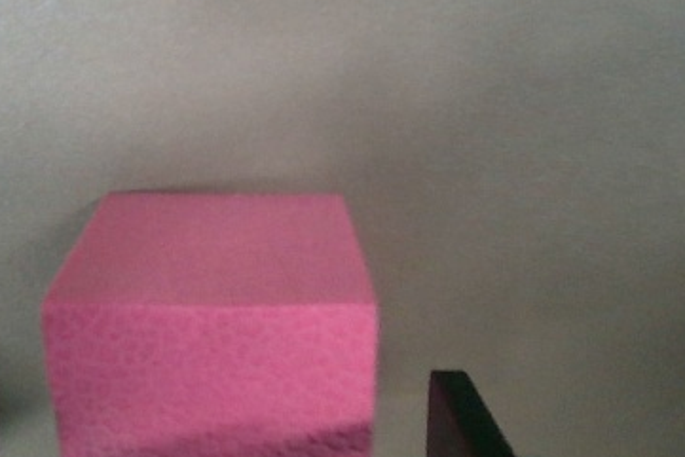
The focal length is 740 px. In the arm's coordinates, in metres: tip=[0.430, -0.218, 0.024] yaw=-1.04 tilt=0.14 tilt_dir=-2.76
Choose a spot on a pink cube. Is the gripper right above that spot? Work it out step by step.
Pink cube: pixel (213, 397)
Where the gripper would land: (212, 407)
Error right in the picture ≈ 0.003 m
Error up in the picture ≈ 0.021 m
Picture right, in the arm's axes = (cos(yaw), sin(yaw)) = (cos(-1.04), sin(-1.04)) = (0.506, -0.862)
Picture up, in the arm's axes = (-sin(yaw), cos(yaw)) = (0.862, 0.506)
Move = error right * picture right + error up * picture up = 0.003 * (0.506, -0.862) + 0.021 * (0.862, 0.506) = (0.020, 0.008) m
Target = tip + move = (0.430, -0.218) + (0.020, 0.008) = (0.450, -0.210) m
Length of the move = sqrt(0.020^2 + 0.008^2) = 0.022 m
Lined up (within 0.02 m)? 0.022 >= 0.02, so no
